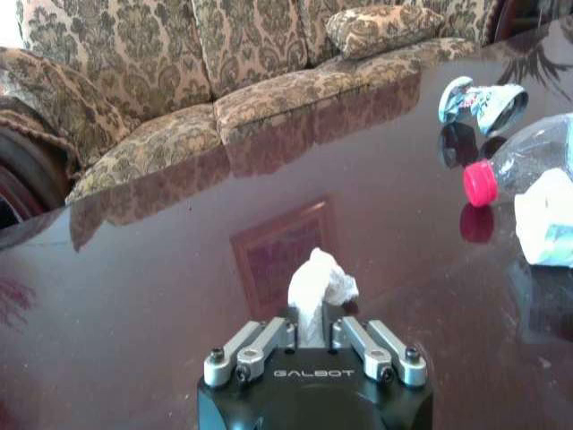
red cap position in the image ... (479, 182)
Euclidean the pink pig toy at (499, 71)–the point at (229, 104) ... not in the image
